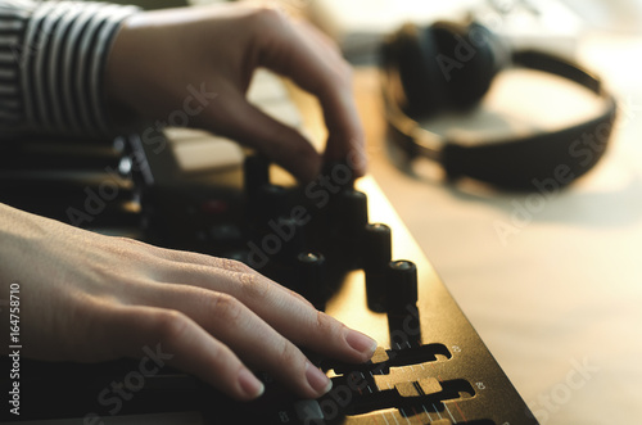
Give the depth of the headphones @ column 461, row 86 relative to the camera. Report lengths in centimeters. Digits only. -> 85.0
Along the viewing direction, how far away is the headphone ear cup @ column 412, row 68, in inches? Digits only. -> 33.3
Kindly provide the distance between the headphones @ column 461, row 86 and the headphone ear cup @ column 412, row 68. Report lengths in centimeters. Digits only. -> 4.0
